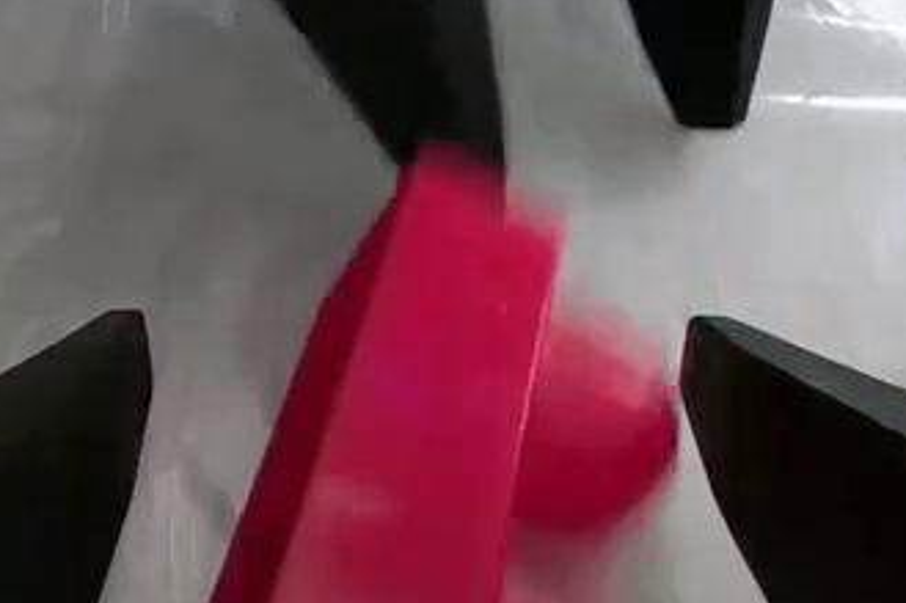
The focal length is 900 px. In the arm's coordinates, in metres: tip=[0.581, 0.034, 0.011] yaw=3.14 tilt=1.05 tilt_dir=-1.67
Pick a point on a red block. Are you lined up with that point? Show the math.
Red block: at (397, 469)
Spot straight below the gripper: (417, 373)
Gap right in the picture ≈ -0.009 m
Gap up in the picture ≈ -0.023 m
Picture right, in the arm's axes = (cos(yaw), sin(yaw)) = (cos(3.14), sin(3.14)) = (-1.000, 0.002)
Picture up, in the arm's axes = (-sin(yaw), cos(yaw)) = (-0.002, -1.000)
Move = gap right × picture right + gap up × picture up = -0.009 × (-1.000, 0.002) + (-0.023) × (-0.002, -1.000) = (0.009, 0.023) m
Goal = tip + move = (0.581, 0.034) + (0.009, 0.023) = (0.590, 0.057) m
Distance to move = √(0.009² + 0.023²) = 0.025 m
Lined up (within 0.02 m)? 0.025 ≥ 0.02, so no
